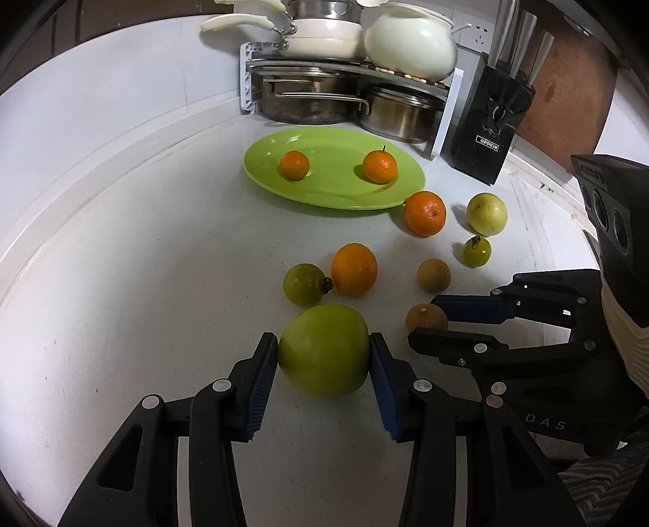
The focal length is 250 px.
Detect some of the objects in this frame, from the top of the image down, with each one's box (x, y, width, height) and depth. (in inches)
black knife block: [451, 54, 84, 131], 9.2 in
stainless steel pot: [253, 66, 115, 58], 12.6 in
stainless steel pot: [358, 84, 86, 59], 13.9 in
green oval plate: [244, 126, 181, 84], 10.7 in
orange fruit: [362, 147, 36, 37], 10.0 in
orange fruit: [279, 151, 31, 29], 9.6 in
orange fruit: [404, 191, 42, 46], 8.1 in
yellow-green round fruit: [467, 193, 41, 43], 8.5 in
small green tomato: [463, 235, 29, 33], 7.7 in
orange fruit: [331, 243, 47, 53], 6.4 in
yellow-green round fruit: [417, 259, 34, 35], 6.8 in
small green tomato: [283, 264, 50, 43], 6.1 in

